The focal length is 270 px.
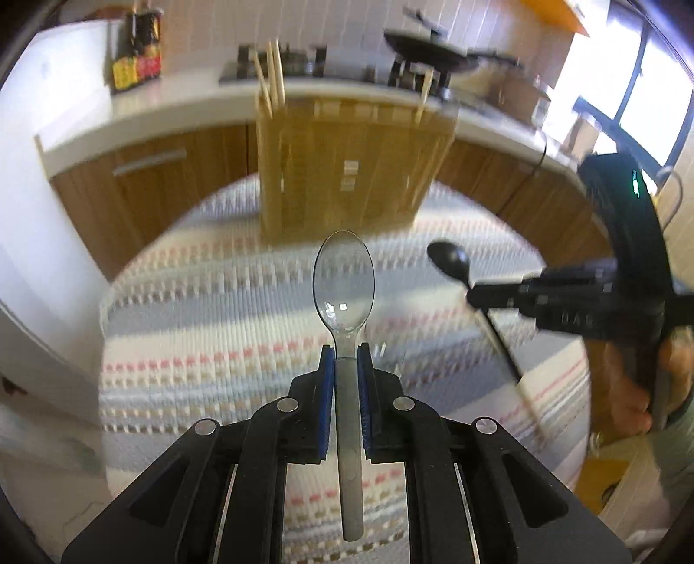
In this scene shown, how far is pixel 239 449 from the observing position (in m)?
0.060

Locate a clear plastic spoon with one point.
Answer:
(344, 278)

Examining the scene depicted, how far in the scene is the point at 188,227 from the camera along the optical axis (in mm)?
270

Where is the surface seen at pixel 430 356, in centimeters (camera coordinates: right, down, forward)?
(7.7, 6.3, 23.4)

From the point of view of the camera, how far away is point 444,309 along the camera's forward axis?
0.876 feet

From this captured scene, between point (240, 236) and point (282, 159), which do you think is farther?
point (240, 236)

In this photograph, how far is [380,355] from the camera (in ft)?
0.745

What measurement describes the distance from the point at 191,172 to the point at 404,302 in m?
0.400

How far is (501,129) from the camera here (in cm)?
49.3

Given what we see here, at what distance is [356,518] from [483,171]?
0.769 m

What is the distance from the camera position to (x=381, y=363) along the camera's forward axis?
22.3cm

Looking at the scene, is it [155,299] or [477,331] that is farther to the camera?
[477,331]

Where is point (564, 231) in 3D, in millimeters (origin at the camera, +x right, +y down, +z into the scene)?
(843, -220, 761)

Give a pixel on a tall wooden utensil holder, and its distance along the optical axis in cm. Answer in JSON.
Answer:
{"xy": [347, 174], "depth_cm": 22.4}

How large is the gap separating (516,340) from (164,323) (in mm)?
371

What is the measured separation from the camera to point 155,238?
1.464 ft

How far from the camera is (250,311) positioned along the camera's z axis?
229 millimetres

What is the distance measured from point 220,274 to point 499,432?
0.257 meters

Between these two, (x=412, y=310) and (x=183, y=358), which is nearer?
(x=183, y=358)
